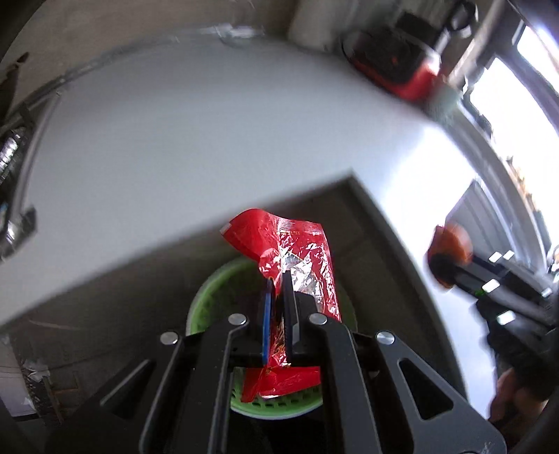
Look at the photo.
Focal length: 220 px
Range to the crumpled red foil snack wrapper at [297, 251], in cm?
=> 13.2 centimeters
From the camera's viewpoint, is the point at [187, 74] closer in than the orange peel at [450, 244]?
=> no
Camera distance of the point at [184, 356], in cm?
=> 6.2 centimeters
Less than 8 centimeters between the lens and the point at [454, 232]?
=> no
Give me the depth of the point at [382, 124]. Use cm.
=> 33.0 centimeters
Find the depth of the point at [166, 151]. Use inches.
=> 8.0 inches
